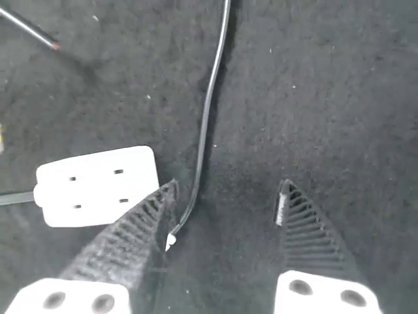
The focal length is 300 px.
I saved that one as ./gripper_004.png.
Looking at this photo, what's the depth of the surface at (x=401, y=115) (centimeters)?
12.2 cm
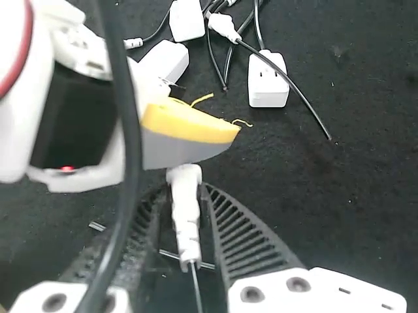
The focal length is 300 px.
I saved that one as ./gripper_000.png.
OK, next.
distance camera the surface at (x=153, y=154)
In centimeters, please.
10.7 cm
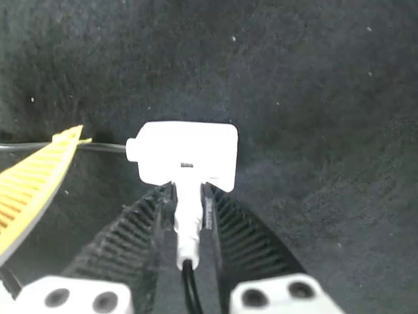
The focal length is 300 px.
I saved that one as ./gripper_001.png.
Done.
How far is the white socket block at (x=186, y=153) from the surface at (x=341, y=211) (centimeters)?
10.2 cm
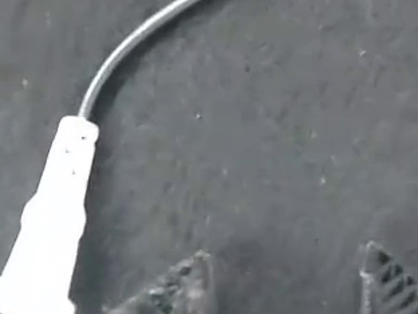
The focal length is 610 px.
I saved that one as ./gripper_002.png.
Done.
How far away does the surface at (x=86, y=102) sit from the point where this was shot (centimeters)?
12.5 cm
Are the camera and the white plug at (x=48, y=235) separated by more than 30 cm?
No
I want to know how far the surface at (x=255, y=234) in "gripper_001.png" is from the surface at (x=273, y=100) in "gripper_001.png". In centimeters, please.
7.0 cm
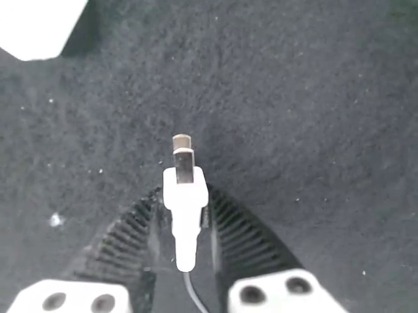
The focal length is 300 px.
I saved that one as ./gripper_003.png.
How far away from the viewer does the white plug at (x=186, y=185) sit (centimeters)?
11.3 cm
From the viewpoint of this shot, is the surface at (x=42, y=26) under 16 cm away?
Yes
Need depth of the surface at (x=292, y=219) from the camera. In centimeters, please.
14.1 cm
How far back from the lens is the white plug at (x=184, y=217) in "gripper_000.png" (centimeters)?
11.7 cm
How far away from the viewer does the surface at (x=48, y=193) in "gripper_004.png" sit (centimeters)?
13.8 cm
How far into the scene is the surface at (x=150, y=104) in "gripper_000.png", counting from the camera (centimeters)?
10.0 cm
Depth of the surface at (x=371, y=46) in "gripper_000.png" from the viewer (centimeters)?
28.0 cm
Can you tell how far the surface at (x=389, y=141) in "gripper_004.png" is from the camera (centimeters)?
12.3 cm
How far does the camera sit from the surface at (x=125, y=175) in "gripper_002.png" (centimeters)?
12.8 cm
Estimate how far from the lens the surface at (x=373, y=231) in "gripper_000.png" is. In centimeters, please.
19.2 cm
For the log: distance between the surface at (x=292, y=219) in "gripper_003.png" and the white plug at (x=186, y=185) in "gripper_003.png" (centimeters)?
5.9 cm
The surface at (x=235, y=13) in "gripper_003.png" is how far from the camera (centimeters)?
10.8 cm
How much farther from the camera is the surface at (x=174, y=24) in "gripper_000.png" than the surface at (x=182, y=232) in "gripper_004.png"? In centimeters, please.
12.6 cm
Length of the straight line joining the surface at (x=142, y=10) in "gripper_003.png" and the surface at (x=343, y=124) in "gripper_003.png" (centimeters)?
9.1 cm
